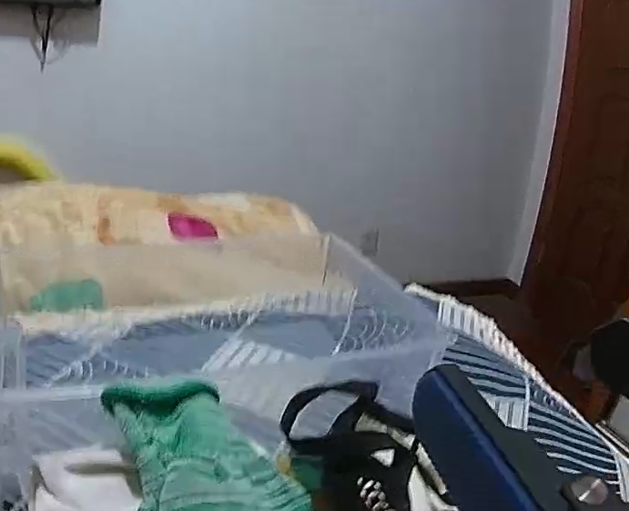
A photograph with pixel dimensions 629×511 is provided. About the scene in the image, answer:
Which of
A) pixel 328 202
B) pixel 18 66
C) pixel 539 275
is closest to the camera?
pixel 18 66

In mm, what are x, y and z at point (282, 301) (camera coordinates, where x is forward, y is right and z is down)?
(455, -25, 38)

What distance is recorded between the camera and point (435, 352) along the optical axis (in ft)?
1.014

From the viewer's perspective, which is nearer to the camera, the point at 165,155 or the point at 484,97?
the point at 165,155

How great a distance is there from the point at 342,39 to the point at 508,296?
1.425m

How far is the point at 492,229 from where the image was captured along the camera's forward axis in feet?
7.895

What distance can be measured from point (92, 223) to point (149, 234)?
0.291ft

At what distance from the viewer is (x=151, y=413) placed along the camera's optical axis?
212 mm

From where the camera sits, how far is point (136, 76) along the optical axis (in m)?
1.498

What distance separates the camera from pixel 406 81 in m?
1.924

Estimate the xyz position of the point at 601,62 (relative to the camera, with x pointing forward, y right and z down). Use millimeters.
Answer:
(1999, 1225, -739)

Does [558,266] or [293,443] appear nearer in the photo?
[293,443]

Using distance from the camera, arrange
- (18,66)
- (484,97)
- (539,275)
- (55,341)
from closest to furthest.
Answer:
(55,341) → (18,66) → (484,97) → (539,275)

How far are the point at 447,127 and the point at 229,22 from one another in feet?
3.112

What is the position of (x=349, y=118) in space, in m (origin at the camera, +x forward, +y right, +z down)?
(1.869, 0.127, -0.458)

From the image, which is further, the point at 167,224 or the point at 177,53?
the point at 177,53

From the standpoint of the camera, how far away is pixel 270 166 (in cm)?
180.3

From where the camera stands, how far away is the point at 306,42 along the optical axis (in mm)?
1698

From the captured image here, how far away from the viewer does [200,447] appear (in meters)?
0.201

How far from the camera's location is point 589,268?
6.973ft

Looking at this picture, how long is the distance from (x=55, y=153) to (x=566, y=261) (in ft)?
6.631

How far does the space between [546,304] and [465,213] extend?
1.858 ft

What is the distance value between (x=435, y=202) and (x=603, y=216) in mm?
720
